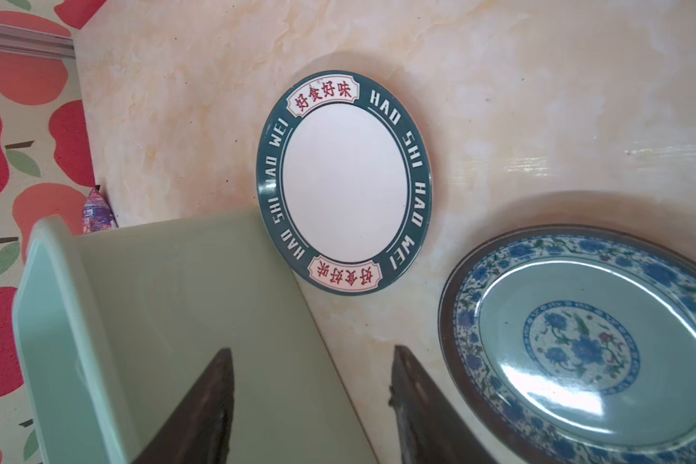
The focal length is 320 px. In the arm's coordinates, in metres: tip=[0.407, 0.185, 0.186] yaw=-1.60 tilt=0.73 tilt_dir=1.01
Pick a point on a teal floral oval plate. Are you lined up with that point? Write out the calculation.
Teal floral oval plate: pixel (600, 349)
Where the gripper would land, going straight down: (456, 239)
Offset right in the image: about 0.082 m
Offset up in the image: about -0.047 m
Image right, in the arm's axes = (cos(yaw), sin(yaw)) = (cos(-1.60), sin(-1.60)) = (-0.029, -1.000)
Image up, in the arm's axes = (-sin(yaw), cos(yaw)) = (1.000, -0.029)
Move = offset right * image right + offset up * image up = 0.082 * (-0.029, -1.000) + (-0.047) * (1.000, -0.029) = (-0.049, -0.081) m
New position = tip + move = (0.407, 0.185) + (-0.049, -0.081) = (0.358, 0.104) m
Distance to move = sqrt((-0.049)^2 + (-0.081)^2) = 0.095 m
Lined up (within 0.02 m)? 0.095 >= 0.02, so no
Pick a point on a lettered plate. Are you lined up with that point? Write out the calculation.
Lettered plate: pixel (342, 160)
Where the gripper would land, going straight down: (456, 239)
Offset right in the image: about -0.099 m
Offset up in the image: about 0.051 m
Image right, in the arm's axes = (cos(yaw), sin(yaw)) = (cos(-1.60), sin(-1.60)) = (-0.029, -1.000)
Image up, in the arm's axes = (-sin(yaw), cos(yaw)) = (1.000, -0.029)
Move = offset right * image right + offset up * image up = -0.099 * (-0.029, -1.000) + 0.051 * (1.000, -0.029) = (0.054, 0.098) m
New position = tip + move = (0.407, 0.185) + (0.054, 0.098) = (0.461, 0.283) m
Distance to move = sqrt(0.054^2 + 0.098^2) = 0.112 m
Lined up (within 0.02 m)? 0.112 >= 0.02, so no
